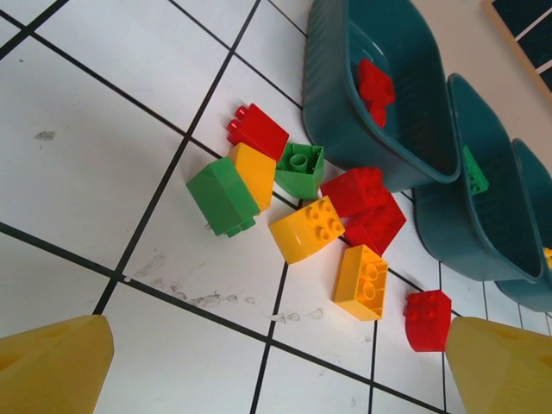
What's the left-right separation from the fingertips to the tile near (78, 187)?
left 102 mm
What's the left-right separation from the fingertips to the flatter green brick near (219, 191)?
left 33 mm
